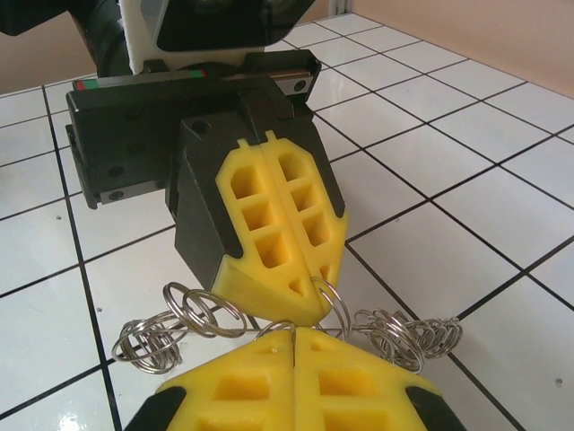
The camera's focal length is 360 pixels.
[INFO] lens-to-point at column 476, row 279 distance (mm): 272
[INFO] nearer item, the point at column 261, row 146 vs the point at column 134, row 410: point at column 261, row 146
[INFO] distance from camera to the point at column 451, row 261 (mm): 285
